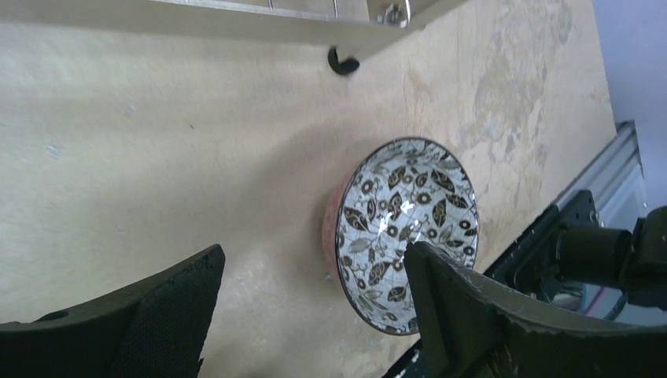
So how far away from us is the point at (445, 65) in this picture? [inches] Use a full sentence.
In camera coordinates, the point at (445, 65) has a depth of 11.7 in.
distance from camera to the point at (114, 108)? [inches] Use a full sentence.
The depth of the point at (114, 108) is 6.5 in.
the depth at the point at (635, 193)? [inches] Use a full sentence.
Looking through the camera, the point at (635, 193) is about 20.8 in away.
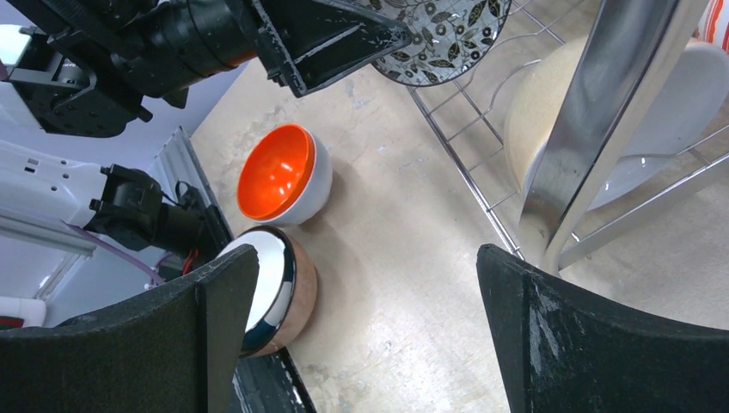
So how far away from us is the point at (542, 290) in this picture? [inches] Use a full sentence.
In camera coordinates, the point at (542, 290) has a depth of 3.8 in.
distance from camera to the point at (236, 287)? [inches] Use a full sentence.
The depth of the point at (236, 287) is 4.9 in.
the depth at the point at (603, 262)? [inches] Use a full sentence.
Looking through the camera, the point at (603, 262) is about 10.4 in away.
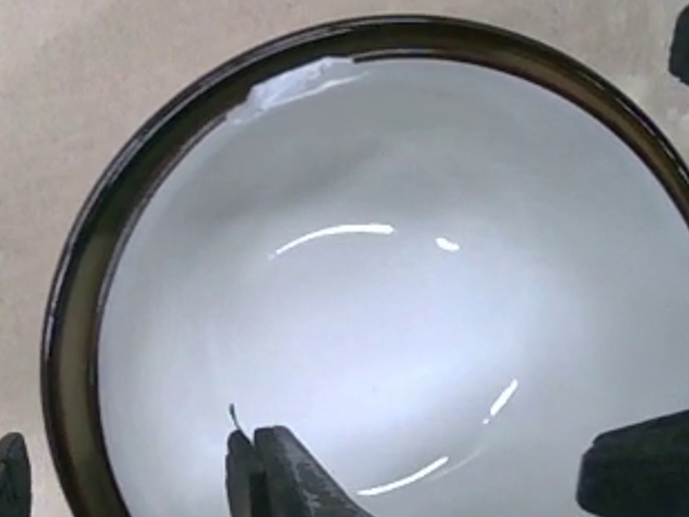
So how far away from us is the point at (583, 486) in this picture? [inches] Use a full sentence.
In camera coordinates, the point at (583, 486) has a depth of 4.7 in.
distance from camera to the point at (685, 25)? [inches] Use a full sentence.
The depth of the point at (685, 25) is 6.6 in.
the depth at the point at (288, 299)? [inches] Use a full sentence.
Looking through the camera, the point at (288, 299) is about 8.3 in away.
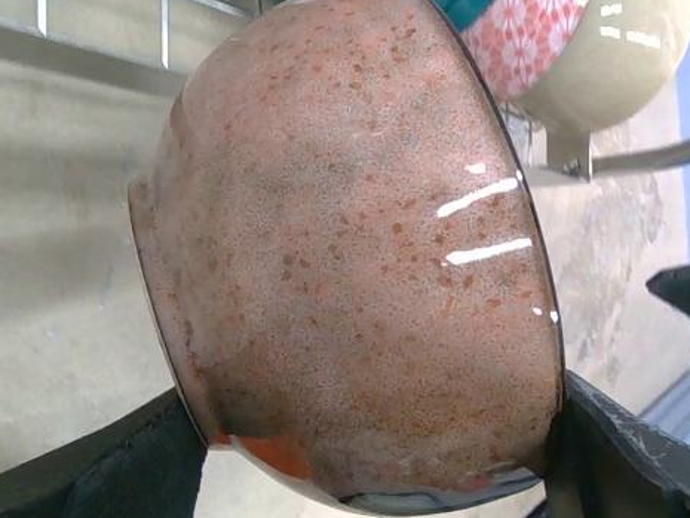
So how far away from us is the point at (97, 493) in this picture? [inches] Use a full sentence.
In camera coordinates, the point at (97, 493) has a depth of 3.6 in.
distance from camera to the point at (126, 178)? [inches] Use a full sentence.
The depth of the point at (126, 178) is 10.3 in.
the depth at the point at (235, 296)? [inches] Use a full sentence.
Looking through the camera, the point at (235, 296) is about 4.1 in away.
